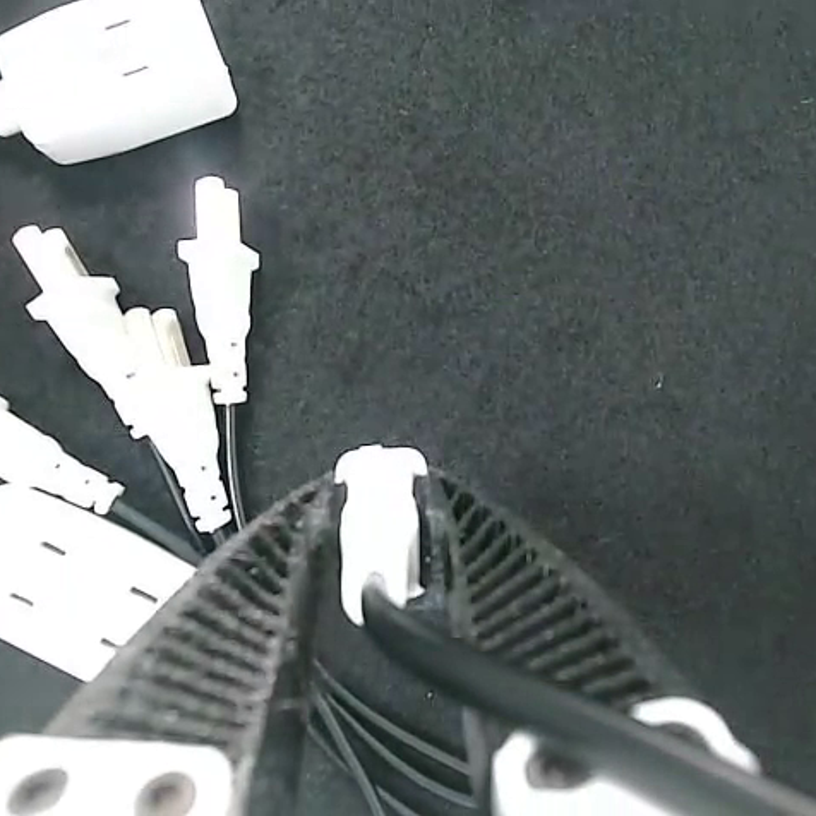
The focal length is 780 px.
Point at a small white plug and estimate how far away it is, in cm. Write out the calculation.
Location: (381, 520)
Edges: (339, 536), (418, 532)
Span in pixels = √((418 − 339)² + (536 − 532)²) = 79 px
Real span ≈ 1.2 cm
Depth = focal length × real span ÷ span in pixels = 780 × 1.2 ÷ 79 = 11.8 cm
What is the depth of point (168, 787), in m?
0.074
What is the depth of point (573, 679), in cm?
8.8
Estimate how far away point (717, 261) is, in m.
0.221
